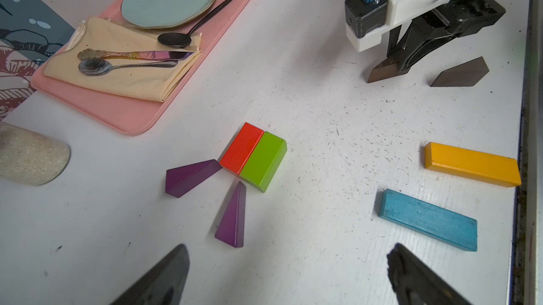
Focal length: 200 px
From the viewpoint of this photo, the pink tray located at (129, 115) is three hundred thirteen millimetres away.
The forward offset of the green brick located at (263, 161) from the gripper's fingertips along the gripper's axis is one hundred thirty-eight millimetres.
Horizontally, the pink tray located at (129, 115) is offset from the gripper to the left.
Relative to the end effector, the green brick located at (263, 161) falls on the left.
